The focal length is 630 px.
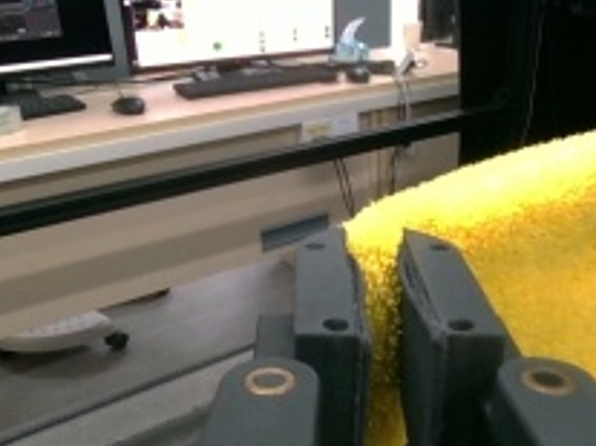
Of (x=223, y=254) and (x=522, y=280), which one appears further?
(x=223, y=254)

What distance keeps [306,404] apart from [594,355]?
0.104 meters

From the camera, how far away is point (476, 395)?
76mm

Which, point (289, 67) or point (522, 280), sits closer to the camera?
point (522, 280)

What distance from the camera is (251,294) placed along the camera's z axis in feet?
6.905

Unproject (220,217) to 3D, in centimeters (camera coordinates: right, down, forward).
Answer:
(-19.0, -1.3, 154.0)

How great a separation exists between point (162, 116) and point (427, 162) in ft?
2.509

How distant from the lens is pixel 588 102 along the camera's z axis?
5.040ft

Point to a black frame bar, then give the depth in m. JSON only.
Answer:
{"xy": [59, 205], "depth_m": 0.987}

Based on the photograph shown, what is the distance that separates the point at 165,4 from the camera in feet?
5.375

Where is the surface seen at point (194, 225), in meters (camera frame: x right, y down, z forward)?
(-0.249, 0.008, 1.510)

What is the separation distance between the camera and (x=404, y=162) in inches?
68.45

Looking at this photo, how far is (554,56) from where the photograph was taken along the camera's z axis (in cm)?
147.1

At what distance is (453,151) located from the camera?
71.44 inches

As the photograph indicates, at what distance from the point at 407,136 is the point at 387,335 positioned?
1.293 metres

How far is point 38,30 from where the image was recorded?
155.0 centimetres

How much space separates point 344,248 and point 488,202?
0.035m

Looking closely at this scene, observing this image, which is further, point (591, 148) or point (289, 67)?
point (289, 67)
